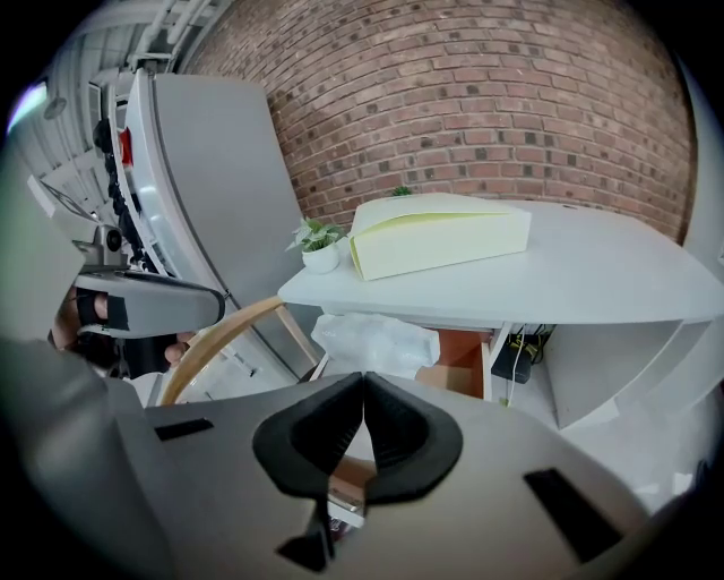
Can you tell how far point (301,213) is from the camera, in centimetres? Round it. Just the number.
80

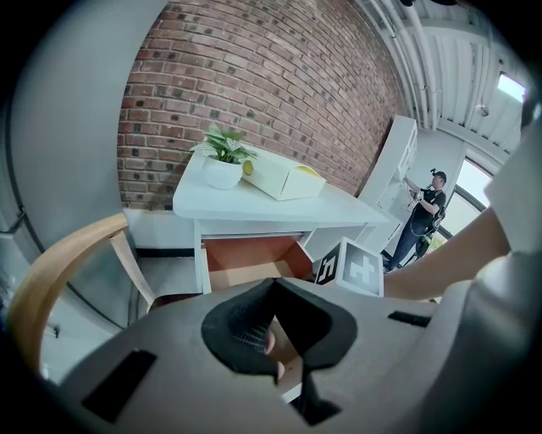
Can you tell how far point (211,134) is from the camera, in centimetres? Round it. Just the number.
14

